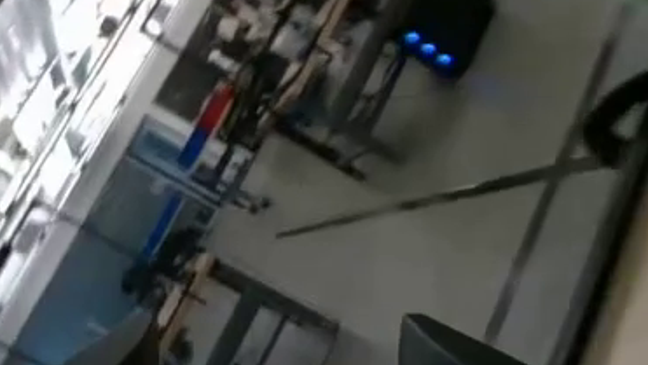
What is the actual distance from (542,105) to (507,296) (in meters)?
0.876

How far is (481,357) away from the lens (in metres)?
0.083

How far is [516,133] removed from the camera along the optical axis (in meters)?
2.619

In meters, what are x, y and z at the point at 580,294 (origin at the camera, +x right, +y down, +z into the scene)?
(0.228, 0.102, 0.540)

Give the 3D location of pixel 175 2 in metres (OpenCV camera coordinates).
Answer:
(-1.026, -1.230, 3.880)

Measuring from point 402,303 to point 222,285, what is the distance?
94.7 cm

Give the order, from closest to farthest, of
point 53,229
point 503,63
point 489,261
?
1. point 489,261
2. point 503,63
3. point 53,229

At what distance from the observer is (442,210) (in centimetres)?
283.5

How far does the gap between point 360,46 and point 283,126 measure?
2.096 feet

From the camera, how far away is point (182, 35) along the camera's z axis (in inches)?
152.61

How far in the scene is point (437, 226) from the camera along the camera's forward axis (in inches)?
110.52

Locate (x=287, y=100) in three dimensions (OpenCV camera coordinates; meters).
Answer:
(-0.223, -0.463, 3.283)

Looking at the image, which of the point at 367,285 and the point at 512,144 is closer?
the point at 512,144

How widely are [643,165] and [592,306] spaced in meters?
0.142

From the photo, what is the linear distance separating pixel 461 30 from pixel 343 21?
668 mm

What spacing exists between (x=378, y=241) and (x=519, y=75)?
3.623 feet

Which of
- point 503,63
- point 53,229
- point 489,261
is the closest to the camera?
point 489,261

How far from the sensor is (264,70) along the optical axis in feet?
10.931

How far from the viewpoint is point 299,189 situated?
3.852 meters

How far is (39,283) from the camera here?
3.504 meters

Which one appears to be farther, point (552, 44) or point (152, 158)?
point (152, 158)

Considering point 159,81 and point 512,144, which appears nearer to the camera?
point 512,144

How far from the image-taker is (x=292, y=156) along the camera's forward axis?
3.867 meters
